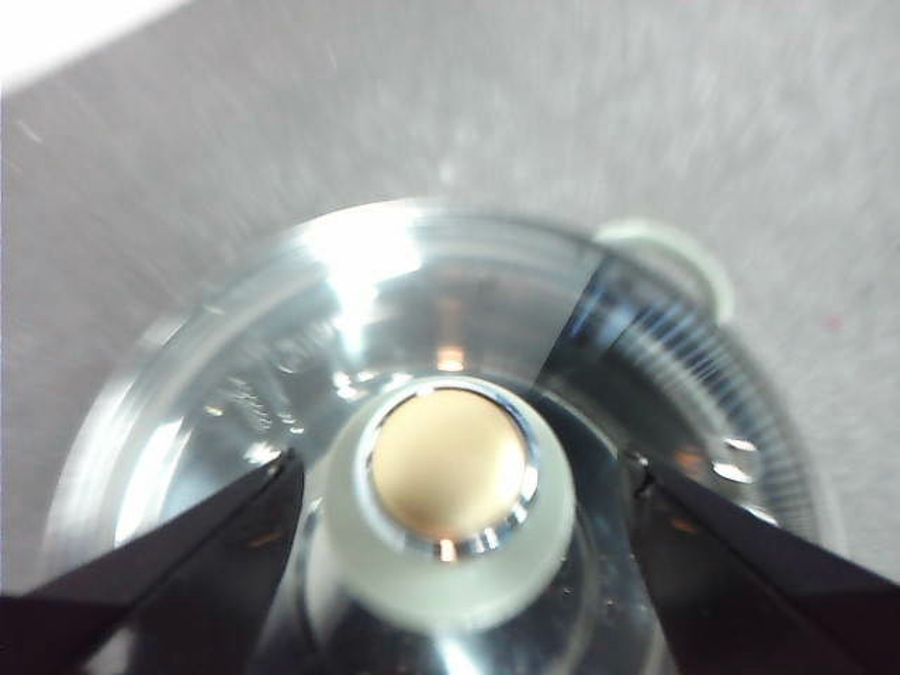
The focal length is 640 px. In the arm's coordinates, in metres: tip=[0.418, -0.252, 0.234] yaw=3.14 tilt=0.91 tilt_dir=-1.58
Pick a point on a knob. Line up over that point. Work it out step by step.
Knob: pixel (446, 512)
Spot straight below the gripper: (460, 506)
Error right in the picture ≈ -0.004 m
Error up in the picture ≈ -0.001 m
Picture right, in the arm's axes = (cos(yaw), sin(yaw)) = (cos(3.14), sin(3.14)) = (-1.000, 0.002)
Picture up, in the arm's axes = (-sin(yaw), cos(yaw)) = (-0.002, -1.000)
Move = error right × picture right + error up × picture up = -0.004 × (-1.000, 0.002) + (-0.001) × (-0.002, -1.000) = (0.004, 0.001) m
New position = tip + move = (0.418, -0.252) + (0.004, 0.001) = (0.422, -0.251) m
Length of the move = √(0.004² + 0.001²) = 0.004 m
Lined up already (within 0.02 m)? 0.004 < 0.02, so yes
